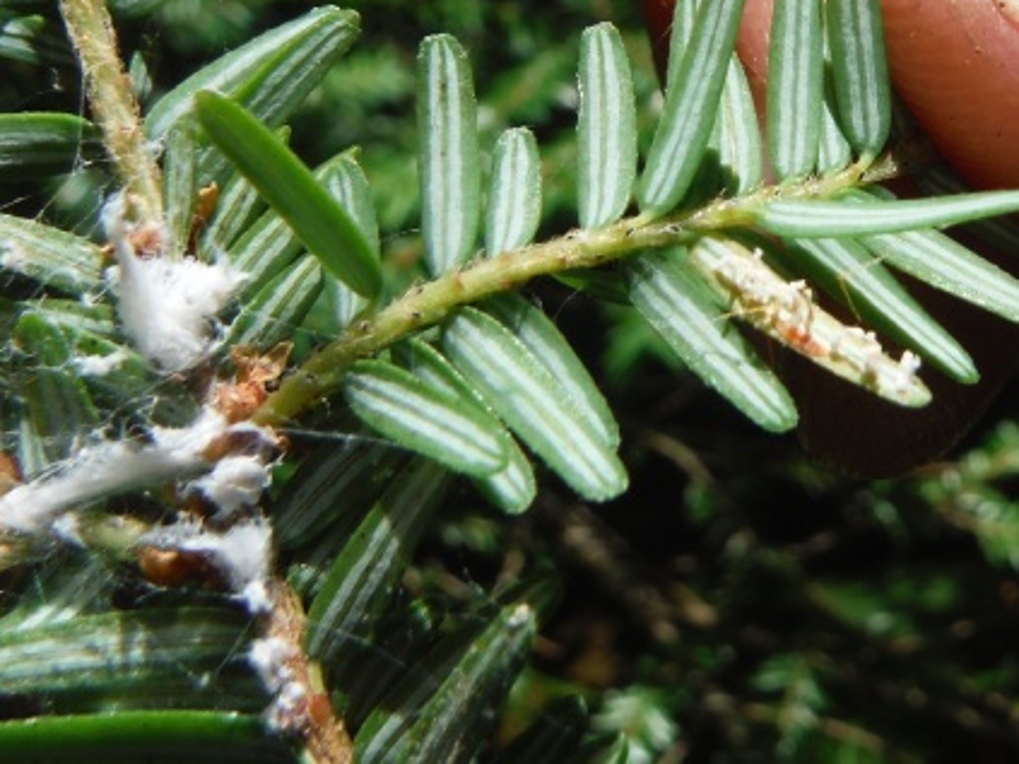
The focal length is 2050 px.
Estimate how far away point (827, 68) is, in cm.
6.9
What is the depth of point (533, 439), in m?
0.059
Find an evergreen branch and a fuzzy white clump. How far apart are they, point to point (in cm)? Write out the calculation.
Evergreen branch: at (535, 266), depth ≈ 6.2 cm
Fuzzy white clump: at (109, 473), depth ≈ 5.9 cm
Offset in the image plane ≈ 1.3 cm
Depth offset = 6.2 - 5.9 = 0.3 cm
Straight-line distance = sqrt(offset in the image plane^2 + depth offset^2) = sqrt(1.3^2 + 0.3^2) = 1.3 cm
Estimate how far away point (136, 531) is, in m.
0.060
